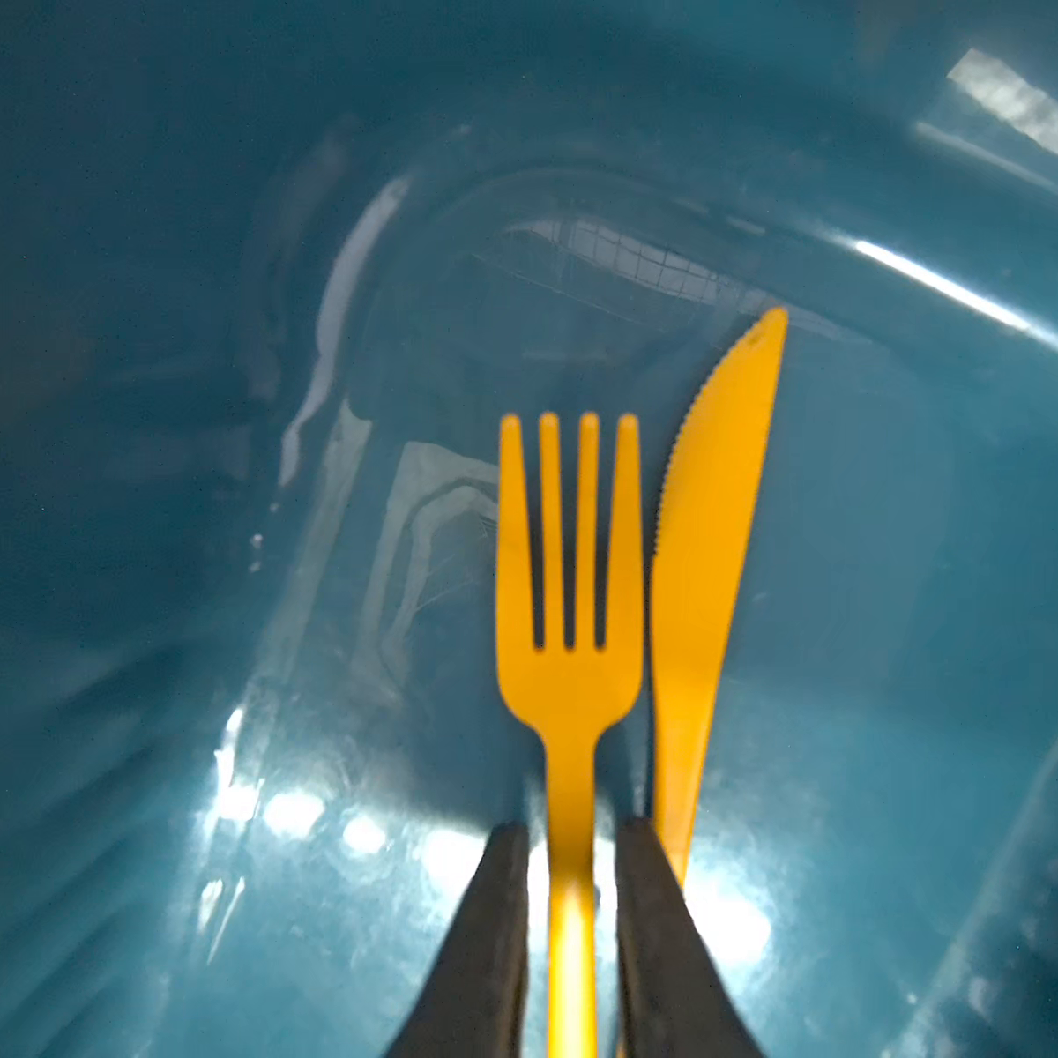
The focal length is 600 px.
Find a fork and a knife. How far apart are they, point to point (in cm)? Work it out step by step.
Fork: at (569, 689), depth ≈ 9.3 cm
Knife: at (711, 487), depth ≈ 8.9 cm
Difference across the image ≈ 3.6 cm
Depth difference = 9.3 − 8.9 = 0.4 cm
Total distance = √(difference across the image² + depth difference²) = √(3.6² + 0.4²) = 3.6 cm
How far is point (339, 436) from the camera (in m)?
0.087
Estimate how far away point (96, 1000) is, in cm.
9.6
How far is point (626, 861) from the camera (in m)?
0.083
